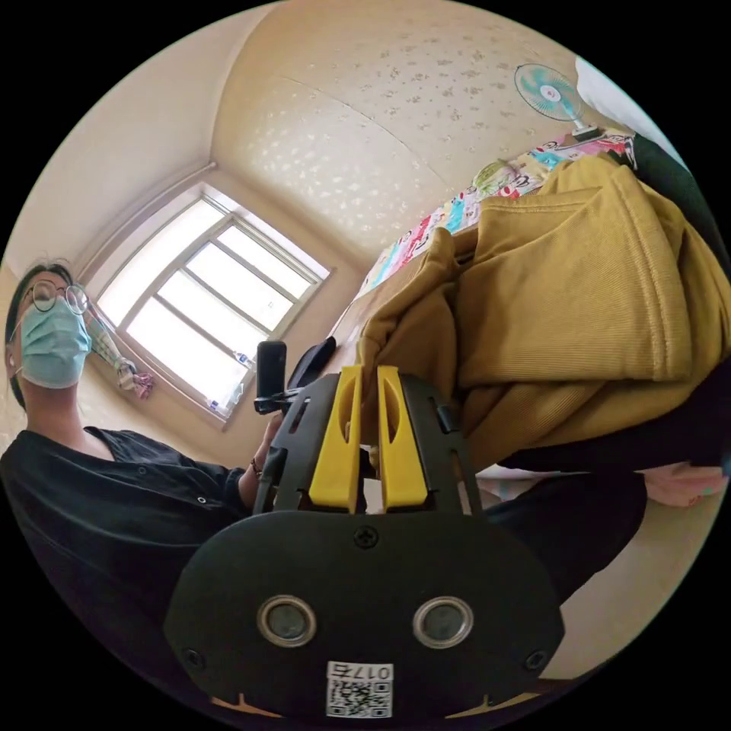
more distant: the spot at pixel [256, 230] or the spot at pixel [415, 227]: The spot at pixel [256, 230]
the spot at pixel [204, 241] depth from viewpoint: 1.77 m
the spot at pixel [229, 380] distance from lens: 1.75 m
